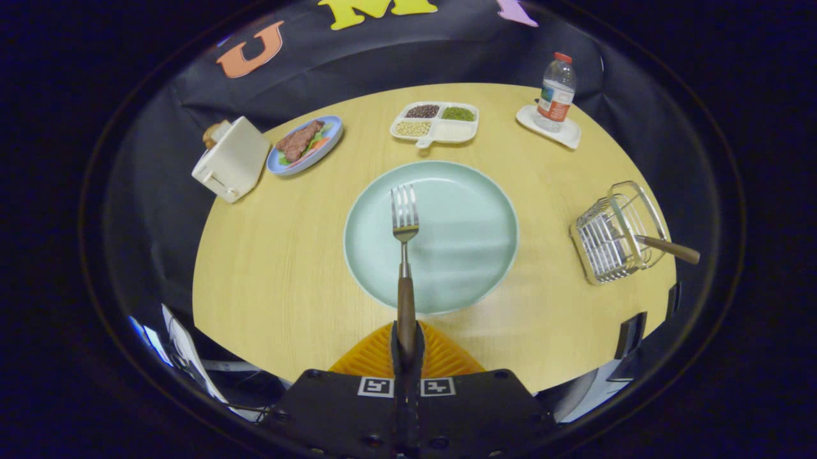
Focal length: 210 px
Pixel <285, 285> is 0.0 cm above the table.
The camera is 23.1 cm above the table.
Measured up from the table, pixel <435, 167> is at 2.5 cm.
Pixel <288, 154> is 3.1 cm above the table.
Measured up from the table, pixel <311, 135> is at 3.1 cm.
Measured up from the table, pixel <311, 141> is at 2.0 cm.
